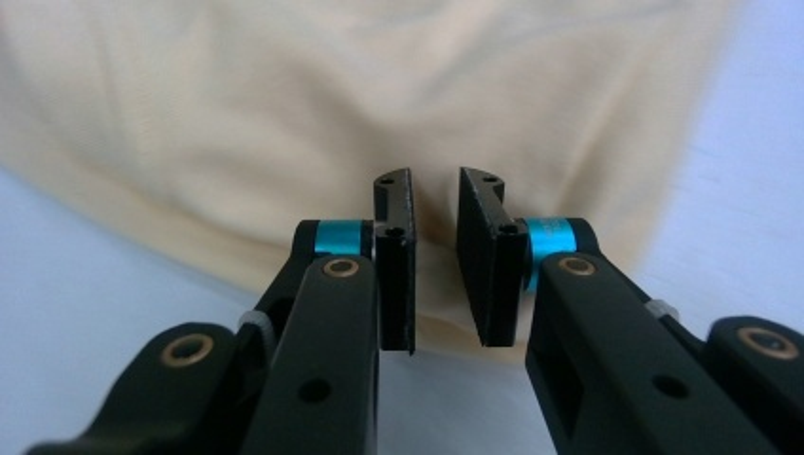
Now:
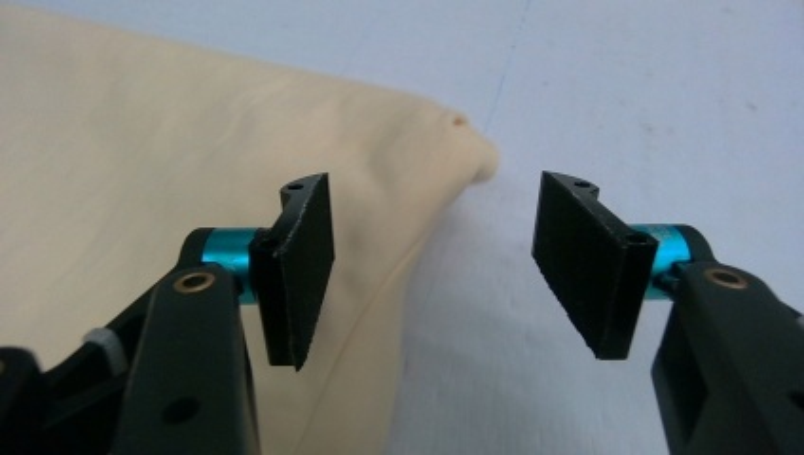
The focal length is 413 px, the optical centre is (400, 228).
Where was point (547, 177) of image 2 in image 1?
on the gripper
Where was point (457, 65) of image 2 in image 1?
out of view
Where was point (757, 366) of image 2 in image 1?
on the gripper
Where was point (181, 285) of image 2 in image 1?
on the gripper
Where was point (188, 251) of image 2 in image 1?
on the gripper
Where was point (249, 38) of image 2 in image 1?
out of view
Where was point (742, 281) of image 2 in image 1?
on the gripper
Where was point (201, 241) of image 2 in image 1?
on the gripper
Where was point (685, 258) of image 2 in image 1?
on the gripper
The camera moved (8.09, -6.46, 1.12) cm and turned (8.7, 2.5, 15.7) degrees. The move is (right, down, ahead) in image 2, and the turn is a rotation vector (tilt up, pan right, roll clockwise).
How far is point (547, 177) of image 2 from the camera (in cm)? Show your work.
Same point in image 1: it moves with the camera, so can't triangulate
Depth ~ 10.8 cm
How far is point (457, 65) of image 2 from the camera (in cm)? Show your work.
Same point in image 1: out of view, so can't triangulate
Depth ~ 18.8 cm
